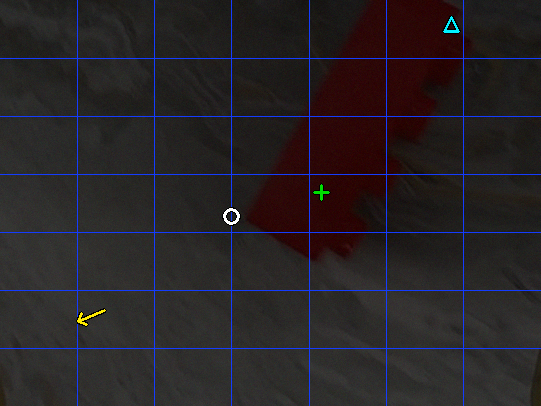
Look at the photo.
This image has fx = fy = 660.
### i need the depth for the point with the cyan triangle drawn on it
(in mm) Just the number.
140

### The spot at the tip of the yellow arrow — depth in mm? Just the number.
187

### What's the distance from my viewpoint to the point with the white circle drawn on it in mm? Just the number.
180

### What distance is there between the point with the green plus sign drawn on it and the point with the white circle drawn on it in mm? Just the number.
42

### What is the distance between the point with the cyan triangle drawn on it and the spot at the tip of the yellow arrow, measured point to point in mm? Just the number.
126

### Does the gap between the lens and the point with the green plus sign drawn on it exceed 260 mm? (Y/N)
N.

